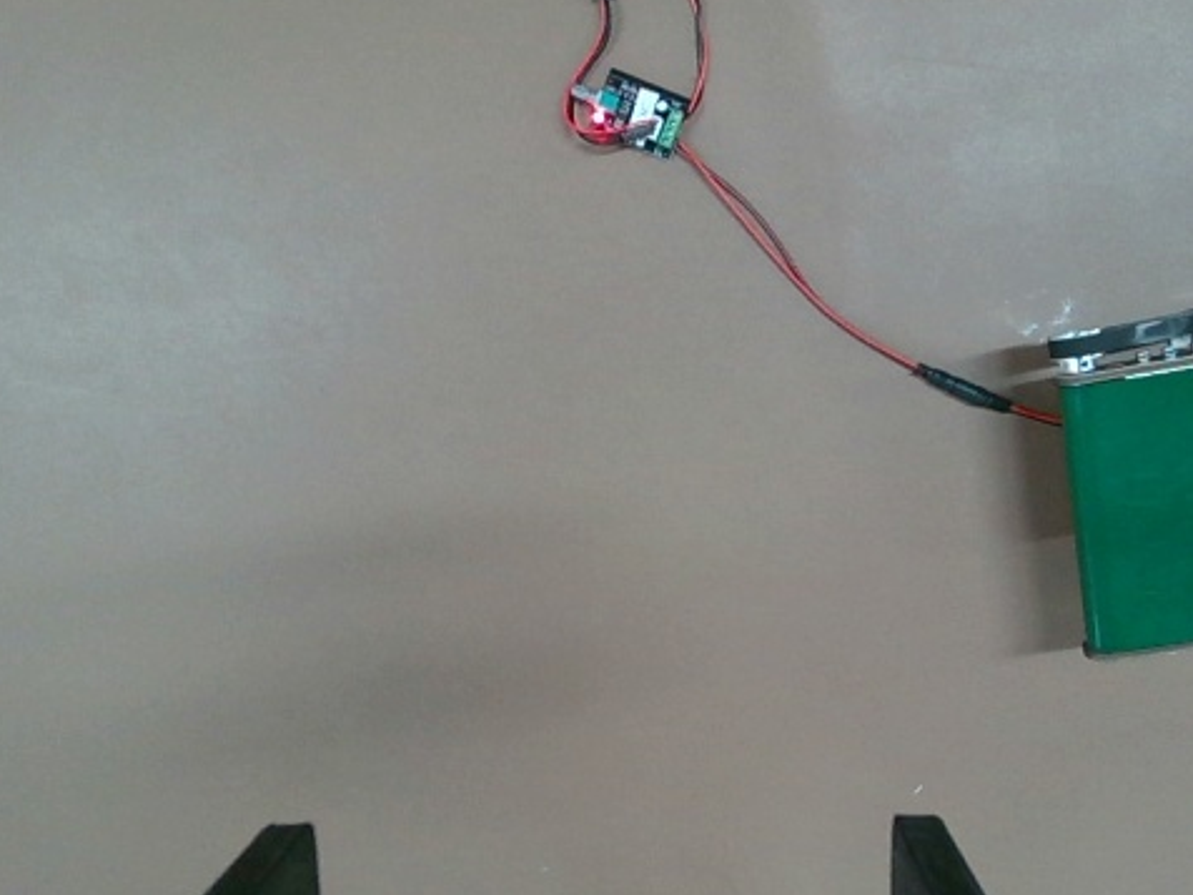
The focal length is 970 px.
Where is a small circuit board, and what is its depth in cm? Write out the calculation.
Pixel: (627, 99)
Edges: (596, 95), (677, 130)
Size in the image = √((677 − 596)² + (130 − 95)²) = 88 px
Physical size ≈ 4.9 cm
Depth = focal length × physical size ÷ size in the image = 970 × 4.9 ÷ 88 = 54.0 cm
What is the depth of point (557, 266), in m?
0.571
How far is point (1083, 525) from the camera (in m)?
0.519
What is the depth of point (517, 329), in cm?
57.8
